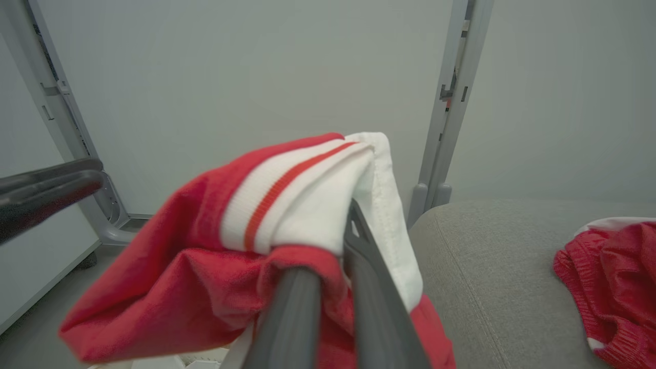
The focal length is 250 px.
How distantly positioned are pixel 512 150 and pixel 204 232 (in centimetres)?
77.5

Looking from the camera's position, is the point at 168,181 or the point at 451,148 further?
the point at 168,181

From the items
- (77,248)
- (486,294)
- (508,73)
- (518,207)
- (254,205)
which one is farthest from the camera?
(77,248)

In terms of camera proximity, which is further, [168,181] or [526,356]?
[168,181]

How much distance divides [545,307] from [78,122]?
1.049 metres

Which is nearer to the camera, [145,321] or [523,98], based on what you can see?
[145,321]

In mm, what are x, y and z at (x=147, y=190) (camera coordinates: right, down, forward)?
(-567, 24, 778)

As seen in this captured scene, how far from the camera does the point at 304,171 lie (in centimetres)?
9.0

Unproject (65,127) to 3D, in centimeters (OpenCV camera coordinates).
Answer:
(-69.7, -14.9, 63.7)

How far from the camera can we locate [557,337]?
0.226 metres

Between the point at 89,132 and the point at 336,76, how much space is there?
71.3 cm

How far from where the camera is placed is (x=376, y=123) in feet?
2.083

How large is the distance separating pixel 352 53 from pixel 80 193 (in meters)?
0.552

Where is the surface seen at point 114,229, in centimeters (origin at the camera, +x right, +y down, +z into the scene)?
(-62.1, 13.5, 71.2)

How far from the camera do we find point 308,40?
0.551 m

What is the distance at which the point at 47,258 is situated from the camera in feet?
1.868

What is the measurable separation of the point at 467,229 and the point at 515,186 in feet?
1.499

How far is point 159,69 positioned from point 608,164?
1177mm

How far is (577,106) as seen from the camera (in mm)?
579

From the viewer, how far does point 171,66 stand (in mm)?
590

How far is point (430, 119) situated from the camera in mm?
628

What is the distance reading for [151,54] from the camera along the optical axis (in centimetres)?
57.8

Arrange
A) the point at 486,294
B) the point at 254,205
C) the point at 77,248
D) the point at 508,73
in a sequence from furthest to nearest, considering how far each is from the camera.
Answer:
1. the point at 77,248
2. the point at 508,73
3. the point at 486,294
4. the point at 254,205
